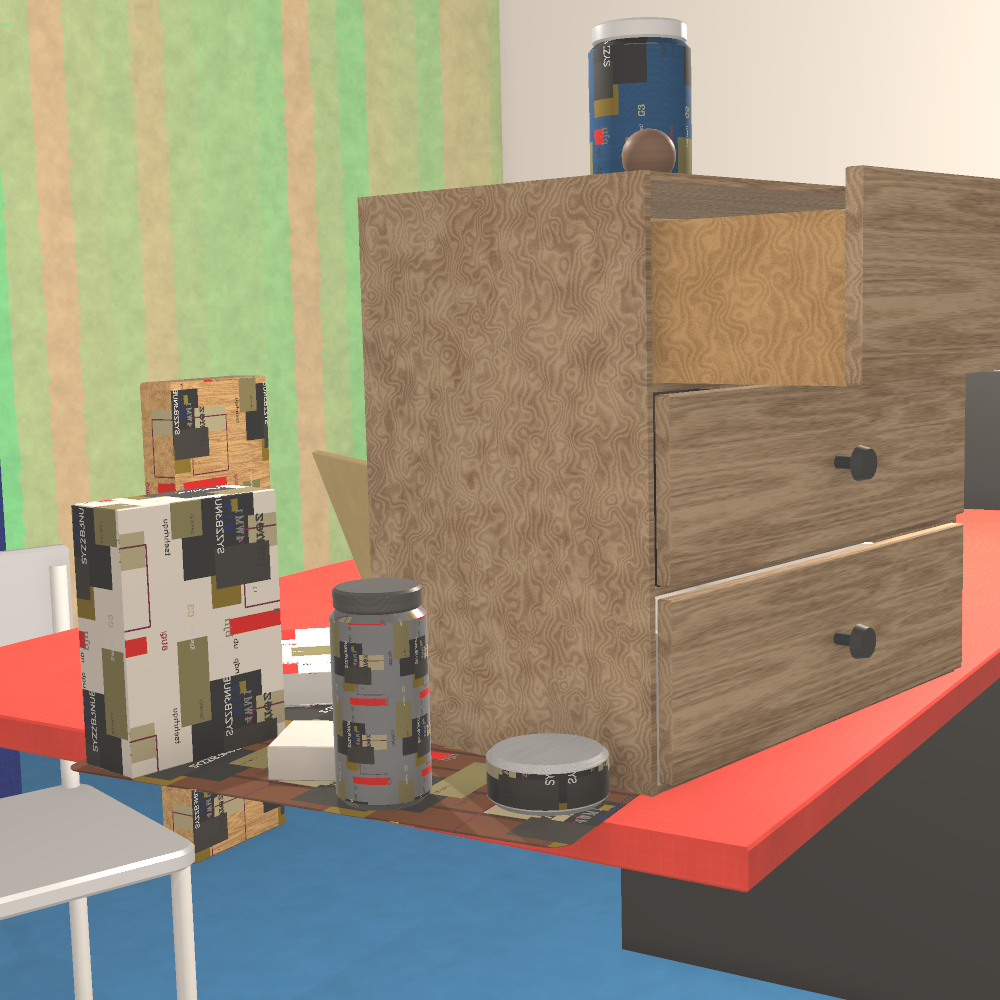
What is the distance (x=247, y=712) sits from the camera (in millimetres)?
1206

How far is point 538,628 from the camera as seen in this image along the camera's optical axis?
1115 mm

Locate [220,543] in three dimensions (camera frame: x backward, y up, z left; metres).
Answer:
(-1.175, -0.033, 0.214)

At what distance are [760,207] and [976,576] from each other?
0.715m

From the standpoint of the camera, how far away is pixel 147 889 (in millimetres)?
3246

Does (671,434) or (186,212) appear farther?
(186,212)

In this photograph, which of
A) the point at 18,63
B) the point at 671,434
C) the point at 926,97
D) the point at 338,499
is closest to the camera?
the point at 671,434

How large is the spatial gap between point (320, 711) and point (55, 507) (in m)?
3.474

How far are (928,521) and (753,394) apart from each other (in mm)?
298

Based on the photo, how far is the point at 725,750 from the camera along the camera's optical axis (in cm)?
110.3

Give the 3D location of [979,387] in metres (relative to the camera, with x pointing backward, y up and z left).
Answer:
(-2.411, 0.177, -0.755)

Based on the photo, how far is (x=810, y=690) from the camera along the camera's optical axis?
1185 millimetres

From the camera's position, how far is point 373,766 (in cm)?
103.6

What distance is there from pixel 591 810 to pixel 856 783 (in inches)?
8.73

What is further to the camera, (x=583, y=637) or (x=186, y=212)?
(x=186, y=212)

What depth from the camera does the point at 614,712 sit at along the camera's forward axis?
42.31 inches

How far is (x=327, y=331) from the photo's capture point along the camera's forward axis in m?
5.111
